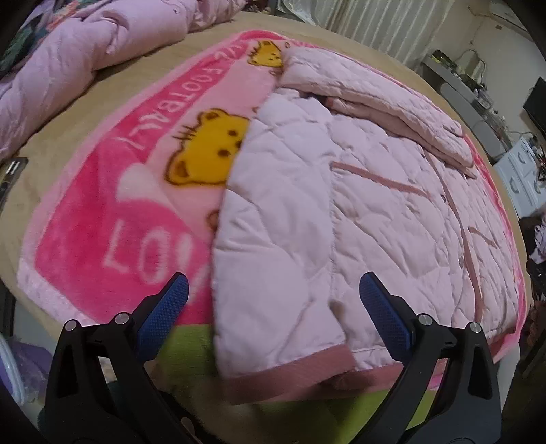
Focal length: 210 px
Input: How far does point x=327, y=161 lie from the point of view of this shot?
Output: 190 millimeters
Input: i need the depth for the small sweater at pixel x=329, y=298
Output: no small sweater visible
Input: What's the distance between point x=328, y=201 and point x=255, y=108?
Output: 213 millimeters
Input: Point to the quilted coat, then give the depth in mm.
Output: x=341, y=222, 154 millimeters
